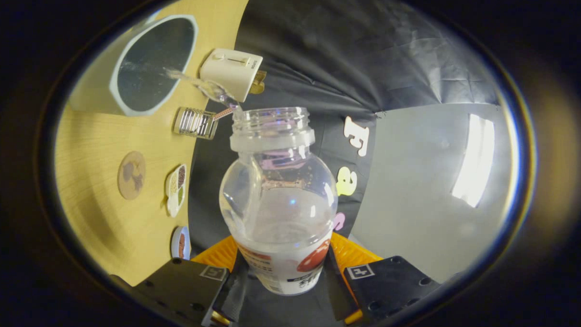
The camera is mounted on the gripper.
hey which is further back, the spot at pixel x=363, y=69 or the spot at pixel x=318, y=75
The spot at pixel x=318, y=75.
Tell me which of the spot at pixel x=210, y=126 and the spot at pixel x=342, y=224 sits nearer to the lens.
The spot at pixel x=210, y=126.
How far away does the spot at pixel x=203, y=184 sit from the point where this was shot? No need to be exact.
68 cm.
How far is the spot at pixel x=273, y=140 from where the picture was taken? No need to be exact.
7 cm.
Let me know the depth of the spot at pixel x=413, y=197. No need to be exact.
108 cm.
